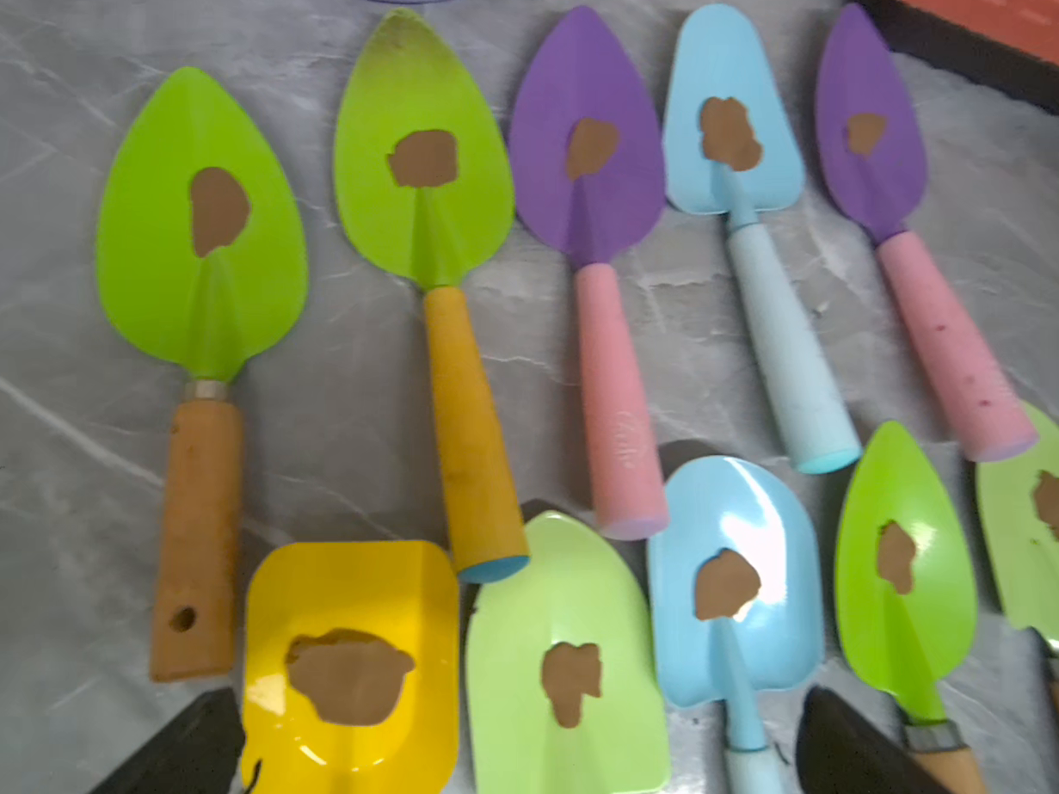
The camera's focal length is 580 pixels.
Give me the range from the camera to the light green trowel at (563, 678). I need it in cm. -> 21 centimeters
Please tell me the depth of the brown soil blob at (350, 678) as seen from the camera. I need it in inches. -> 8 inches
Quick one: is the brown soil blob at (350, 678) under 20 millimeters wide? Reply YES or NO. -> NO
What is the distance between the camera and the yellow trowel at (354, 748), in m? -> 0.19 meters
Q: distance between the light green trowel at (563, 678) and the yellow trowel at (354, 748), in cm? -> 8 centimeters
